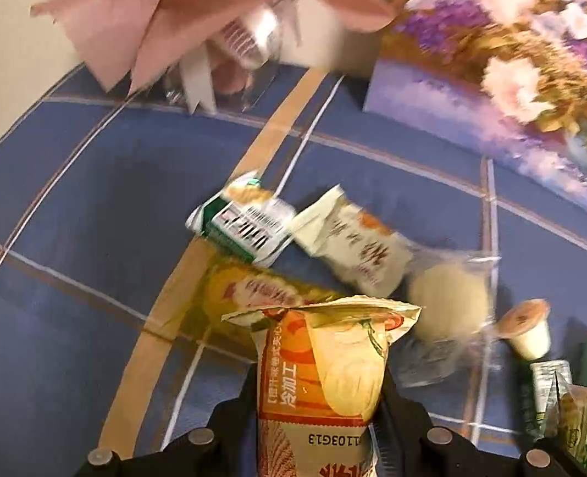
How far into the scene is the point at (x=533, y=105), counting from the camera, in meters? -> About 0.275 metres
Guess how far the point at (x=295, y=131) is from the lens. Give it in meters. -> About 0.335 metres
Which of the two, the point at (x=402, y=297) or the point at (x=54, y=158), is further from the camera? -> The point at (x=54, y=158)
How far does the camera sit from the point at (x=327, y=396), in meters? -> About 0.083 metres
